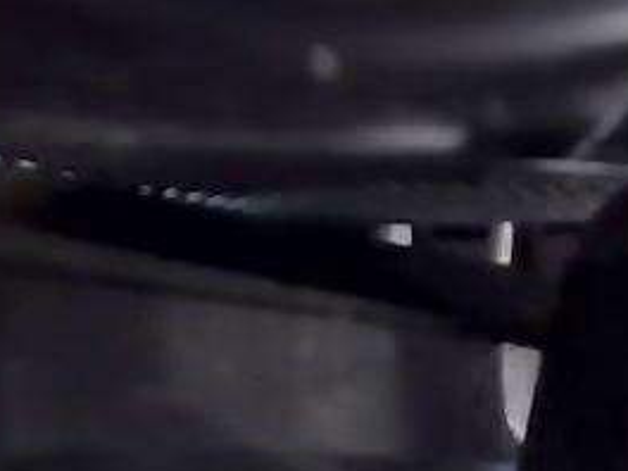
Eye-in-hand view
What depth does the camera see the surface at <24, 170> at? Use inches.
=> 3.5 in
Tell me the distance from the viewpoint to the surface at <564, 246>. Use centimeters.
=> 8.2 cm
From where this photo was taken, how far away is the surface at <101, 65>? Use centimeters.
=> 5.9 cm
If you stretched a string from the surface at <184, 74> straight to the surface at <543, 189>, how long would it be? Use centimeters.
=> 3.1 cm
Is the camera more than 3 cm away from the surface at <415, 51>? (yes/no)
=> yes
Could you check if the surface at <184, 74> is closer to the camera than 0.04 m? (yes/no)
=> no
